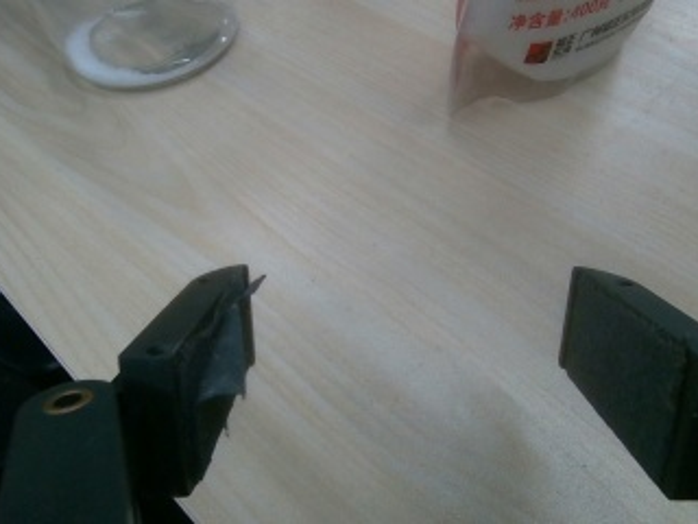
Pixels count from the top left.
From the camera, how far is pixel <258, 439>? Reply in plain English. From where the picture was taken, pixel <258, 439> is about 4.9 inches away.
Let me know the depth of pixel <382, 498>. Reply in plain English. The camera sees pixel <382, 498> at a depth of 4.5 inches.
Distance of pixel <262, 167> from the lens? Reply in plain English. In camera coordinates, pixel <262, 167> has a depth of 6.9 inches.
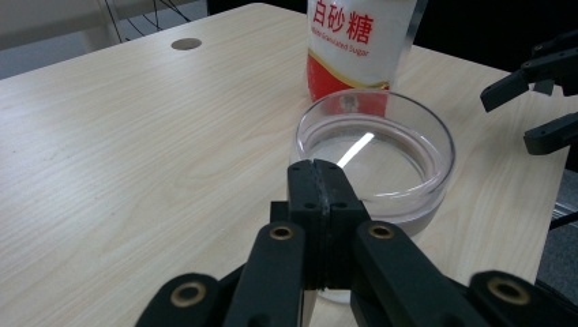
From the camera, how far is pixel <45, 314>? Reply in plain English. From where the picture was taken, pixel <45, 314> is about 7.0 inches away.
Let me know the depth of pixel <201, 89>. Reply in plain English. The camera sees pixel <201, 89> at a depth of 14.7 inches.
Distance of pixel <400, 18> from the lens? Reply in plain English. In camera coordinates, pixel <400, 18> has a depth of 9.4 inches.
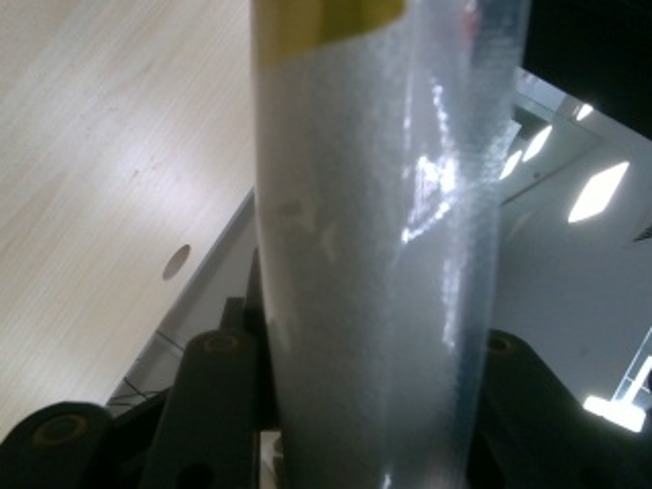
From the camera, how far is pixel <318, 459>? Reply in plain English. From where the picture was taken, pixel <318, 459> is about 2.6 inches away.
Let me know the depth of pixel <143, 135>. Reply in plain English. The camera sees pixel <143, 135> at a depth of 11.7 inches.
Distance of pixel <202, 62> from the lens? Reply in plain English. In camera coordinates, pixel <202, 62> has a depth of 12.4 inches.
